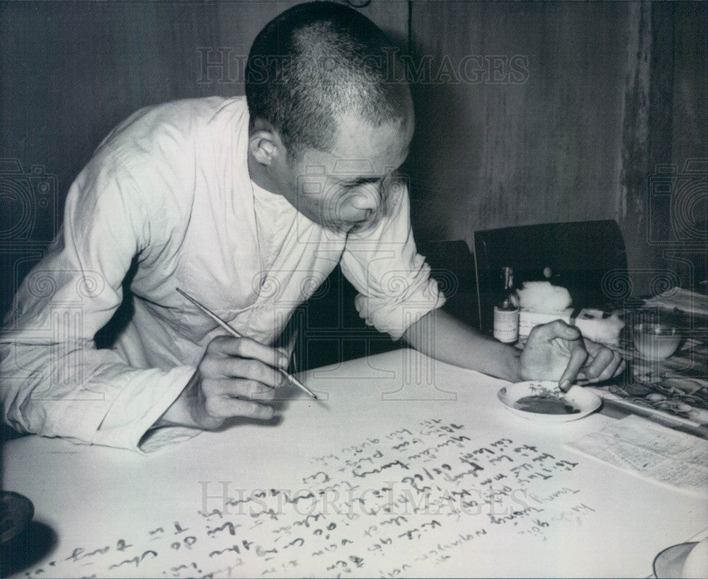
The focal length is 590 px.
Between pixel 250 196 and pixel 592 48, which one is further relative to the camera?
pixel 592 48

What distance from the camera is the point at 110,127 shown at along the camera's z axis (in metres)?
1.83

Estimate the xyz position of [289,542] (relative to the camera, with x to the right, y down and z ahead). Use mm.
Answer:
(-80, 314, 738)

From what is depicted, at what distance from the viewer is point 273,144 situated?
3.84ft

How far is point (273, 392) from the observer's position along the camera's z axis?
1.03m

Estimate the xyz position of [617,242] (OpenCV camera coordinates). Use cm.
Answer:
(99, -18, 223)

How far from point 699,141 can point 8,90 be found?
9.14ft

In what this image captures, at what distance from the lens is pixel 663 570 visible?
26.7 inches

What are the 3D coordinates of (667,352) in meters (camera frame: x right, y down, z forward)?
(0.70, 0.14, 1.32)

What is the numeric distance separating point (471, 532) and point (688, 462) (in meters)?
0.39

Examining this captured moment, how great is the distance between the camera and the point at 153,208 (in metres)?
1.19

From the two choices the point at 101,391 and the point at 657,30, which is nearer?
the point at 101,391

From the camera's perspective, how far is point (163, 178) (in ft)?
3.93

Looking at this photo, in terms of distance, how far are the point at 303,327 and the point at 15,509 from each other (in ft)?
4.25

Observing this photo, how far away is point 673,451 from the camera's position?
0.94m

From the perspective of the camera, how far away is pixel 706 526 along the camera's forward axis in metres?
0.76

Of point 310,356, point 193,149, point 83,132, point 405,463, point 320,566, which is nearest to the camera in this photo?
point 320,566

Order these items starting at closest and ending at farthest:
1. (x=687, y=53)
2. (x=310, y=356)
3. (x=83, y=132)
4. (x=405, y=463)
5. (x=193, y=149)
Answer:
1. (x=405, y=463)
2. (x=193, y=149)
3. (x=83, y=132)
4. (x=310, y=356)
5. (x=687, y=53)

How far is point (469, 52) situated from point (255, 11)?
0.95 meters

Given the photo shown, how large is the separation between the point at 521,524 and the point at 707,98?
2580mm

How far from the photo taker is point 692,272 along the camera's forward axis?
2848 millimetres

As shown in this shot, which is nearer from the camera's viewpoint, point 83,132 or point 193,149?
point 193,149

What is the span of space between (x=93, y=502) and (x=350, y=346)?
1.65m
